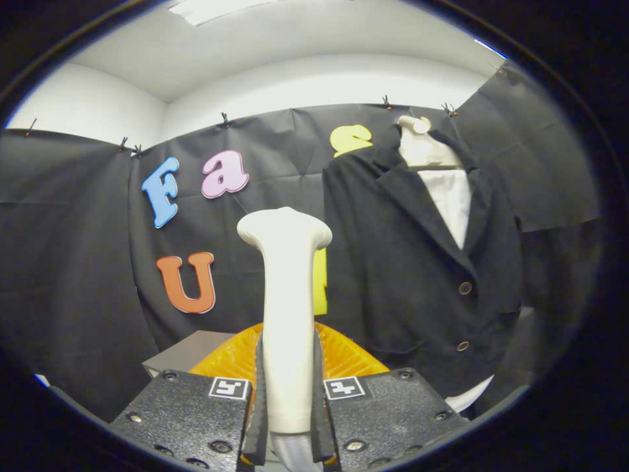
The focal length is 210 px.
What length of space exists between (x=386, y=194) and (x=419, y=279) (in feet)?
0.50

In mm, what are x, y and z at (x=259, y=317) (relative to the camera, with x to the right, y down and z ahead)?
(-207, 366, 747)

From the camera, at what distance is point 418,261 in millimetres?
280

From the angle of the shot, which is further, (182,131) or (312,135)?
(182,131)

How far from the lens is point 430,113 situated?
797 mm

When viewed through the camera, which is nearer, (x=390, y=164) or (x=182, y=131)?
(x=390, y=164)

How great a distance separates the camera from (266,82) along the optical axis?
95.2cm

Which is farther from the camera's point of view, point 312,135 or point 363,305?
point 312,135

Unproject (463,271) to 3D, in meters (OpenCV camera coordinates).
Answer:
(0.238, 0.062, 0.266)

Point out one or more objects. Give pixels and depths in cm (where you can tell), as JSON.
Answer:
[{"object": "dark jacket", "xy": [422, 262], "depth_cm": 27.9}, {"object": "grey box", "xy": [187, 354], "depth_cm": 40.6}, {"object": "white shirt", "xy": [452, 199], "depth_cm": 30.7}, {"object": "garment steamer", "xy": [286, 308]}]

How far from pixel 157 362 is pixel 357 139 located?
112.5 centimetres

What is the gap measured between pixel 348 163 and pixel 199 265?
719 millimetres

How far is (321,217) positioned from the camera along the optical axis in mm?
754

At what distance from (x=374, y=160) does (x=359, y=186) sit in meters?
0.07

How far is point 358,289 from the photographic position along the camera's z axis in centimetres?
28.6

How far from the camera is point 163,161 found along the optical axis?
2.519 feet

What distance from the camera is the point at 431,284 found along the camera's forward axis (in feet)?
0.89

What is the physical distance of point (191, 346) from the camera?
459mm
